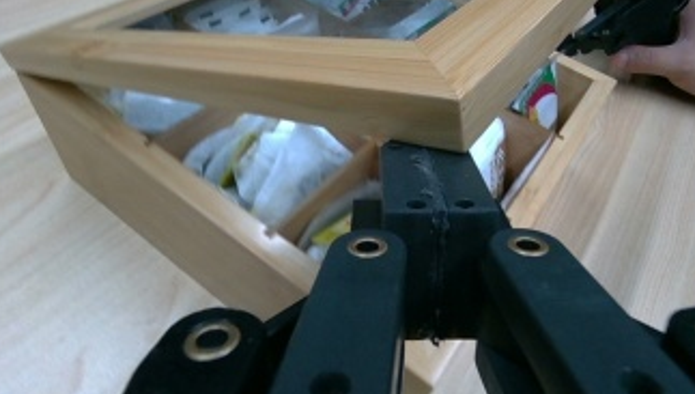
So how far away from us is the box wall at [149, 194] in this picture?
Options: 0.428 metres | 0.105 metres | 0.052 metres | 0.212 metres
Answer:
0.212 metres
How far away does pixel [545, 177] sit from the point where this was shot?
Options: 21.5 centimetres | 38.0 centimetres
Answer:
21.5 centimetres
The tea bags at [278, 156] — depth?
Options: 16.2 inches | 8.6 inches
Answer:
8.6 inches
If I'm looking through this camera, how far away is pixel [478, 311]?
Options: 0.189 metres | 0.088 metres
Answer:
0.088 metres
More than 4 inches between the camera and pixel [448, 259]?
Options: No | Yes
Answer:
No
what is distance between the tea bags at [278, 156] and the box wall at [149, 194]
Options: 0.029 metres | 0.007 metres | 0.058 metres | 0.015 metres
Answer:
0.058 metres
